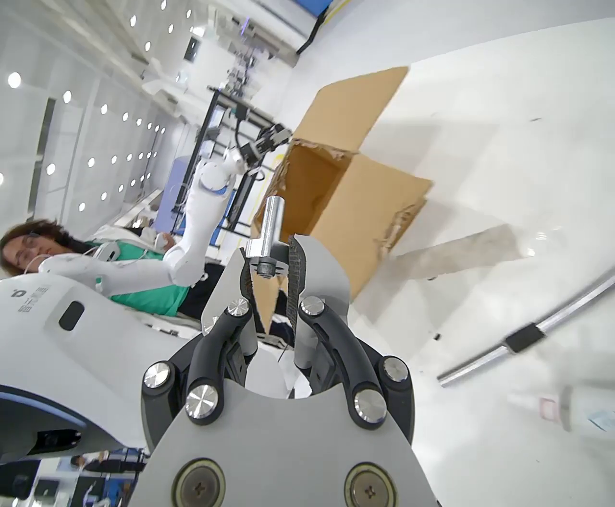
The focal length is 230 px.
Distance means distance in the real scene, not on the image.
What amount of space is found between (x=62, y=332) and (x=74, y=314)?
0.139 ft

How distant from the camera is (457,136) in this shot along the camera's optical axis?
0.358 meters

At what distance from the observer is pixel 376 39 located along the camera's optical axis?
1.978 metres

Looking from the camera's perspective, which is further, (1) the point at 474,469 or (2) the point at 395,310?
(2) the point at 395,310

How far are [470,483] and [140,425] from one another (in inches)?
18.28

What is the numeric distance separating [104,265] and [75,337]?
0.300 m

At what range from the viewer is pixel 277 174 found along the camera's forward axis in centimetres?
58.1

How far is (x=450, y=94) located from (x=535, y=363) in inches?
17.02

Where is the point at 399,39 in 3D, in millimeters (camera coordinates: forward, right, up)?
(1675, 805, 1636)

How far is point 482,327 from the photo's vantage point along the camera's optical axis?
0.860ft

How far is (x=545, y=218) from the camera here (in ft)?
0.770

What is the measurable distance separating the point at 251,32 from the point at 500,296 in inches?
207.01

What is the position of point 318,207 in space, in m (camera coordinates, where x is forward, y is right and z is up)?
(0.650, 0.057, 0.112)

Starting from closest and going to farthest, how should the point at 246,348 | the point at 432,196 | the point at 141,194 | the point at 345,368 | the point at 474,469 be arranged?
1. the point at 345,368
2. the point at 246,348
3. the point at 474,469
4. the point at 432,196
5. the point at 141,194

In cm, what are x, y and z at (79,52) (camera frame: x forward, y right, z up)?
(312.0, -332.4, 299.2)

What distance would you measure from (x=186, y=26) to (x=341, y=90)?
20.840ft

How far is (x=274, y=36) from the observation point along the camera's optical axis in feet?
12.552

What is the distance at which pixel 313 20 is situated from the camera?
3537 millimetres

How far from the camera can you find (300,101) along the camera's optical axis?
333.2 centimetres

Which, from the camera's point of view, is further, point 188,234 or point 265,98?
point 265,98

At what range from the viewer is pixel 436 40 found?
1.325 meters

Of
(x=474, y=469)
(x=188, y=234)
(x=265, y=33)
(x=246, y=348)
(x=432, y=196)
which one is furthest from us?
(x=265, y=33)

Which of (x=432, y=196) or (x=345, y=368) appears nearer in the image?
(x=345, y=368)
